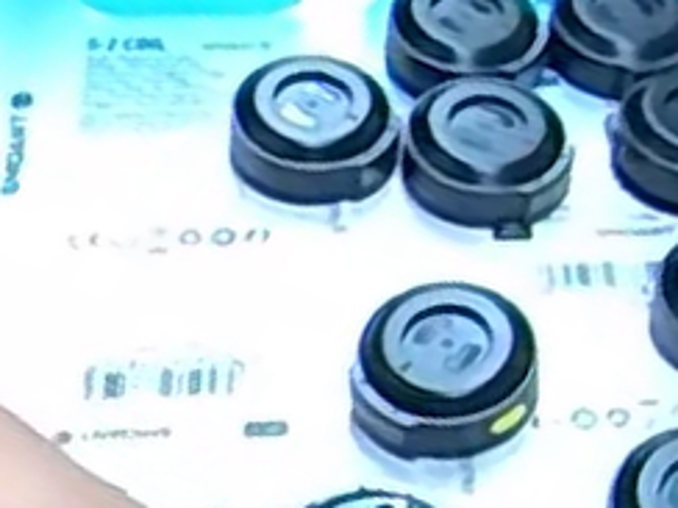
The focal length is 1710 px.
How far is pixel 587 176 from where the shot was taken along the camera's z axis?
319 millimetres

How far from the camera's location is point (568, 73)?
13.22 inches

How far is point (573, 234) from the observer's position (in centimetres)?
31.1

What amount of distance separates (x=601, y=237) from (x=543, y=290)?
0.052ft

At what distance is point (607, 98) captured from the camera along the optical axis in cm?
33.5

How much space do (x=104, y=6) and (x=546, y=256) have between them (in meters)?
0.110

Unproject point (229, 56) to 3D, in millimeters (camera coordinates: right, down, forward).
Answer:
(-21, -39, 343)

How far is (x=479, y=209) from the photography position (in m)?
0.311

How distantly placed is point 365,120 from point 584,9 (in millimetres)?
54

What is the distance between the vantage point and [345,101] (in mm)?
319

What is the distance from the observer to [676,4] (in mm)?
339

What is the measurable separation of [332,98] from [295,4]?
45 mm

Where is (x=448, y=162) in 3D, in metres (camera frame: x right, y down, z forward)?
(0.020, -0.017, 0.311)

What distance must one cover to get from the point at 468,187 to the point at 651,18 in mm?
59

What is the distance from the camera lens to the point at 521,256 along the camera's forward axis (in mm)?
309

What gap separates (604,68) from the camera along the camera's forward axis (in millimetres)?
332

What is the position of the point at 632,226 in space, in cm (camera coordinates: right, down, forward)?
(5.4, -0.5, 31.4)

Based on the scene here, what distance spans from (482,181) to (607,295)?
0.031m
